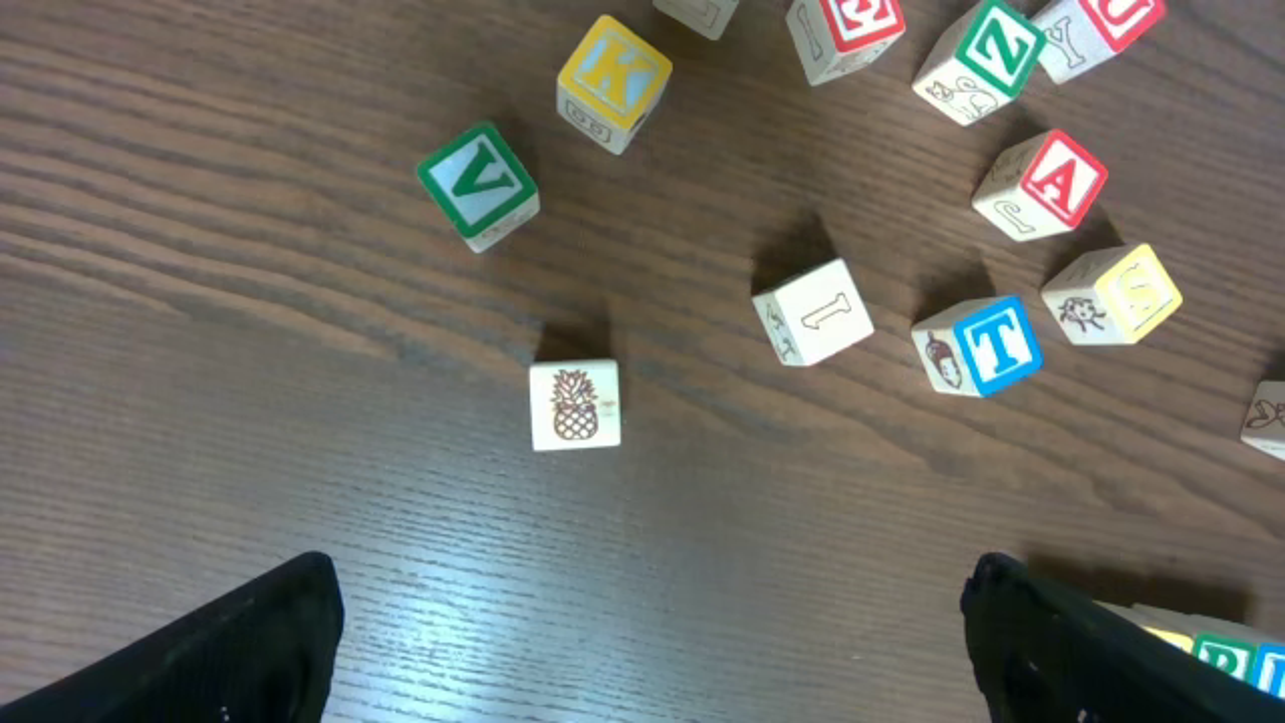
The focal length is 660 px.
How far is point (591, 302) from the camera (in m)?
0.254
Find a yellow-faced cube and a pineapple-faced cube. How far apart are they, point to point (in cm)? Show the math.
Yellow-faced cube: pixel (617, 71), depth: about 22.3 cm
Pineapple-faced cube: pixel (573, 384), depth: about 22.3 cm
Gap across the image: about 10.8 cm
Depth gap = 22.3 - 22.3 = 0.0 cm
Distance = sqrt(gap across the image^2 + depth gap^2) = sqrt(10.8^2 + 0.0^2) = 10.8 cm
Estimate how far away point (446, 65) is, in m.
0.245
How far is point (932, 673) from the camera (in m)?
0.278
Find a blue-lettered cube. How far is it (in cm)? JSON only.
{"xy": [974, 342], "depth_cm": 24.5}
